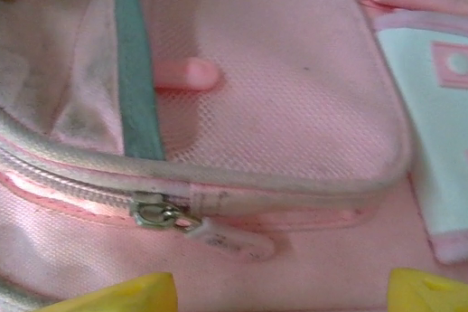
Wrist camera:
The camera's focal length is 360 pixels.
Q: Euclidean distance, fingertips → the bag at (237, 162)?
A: about 48 millimeters
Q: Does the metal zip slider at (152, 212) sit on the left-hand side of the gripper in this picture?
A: yep
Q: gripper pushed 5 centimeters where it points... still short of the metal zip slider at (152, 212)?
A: nope
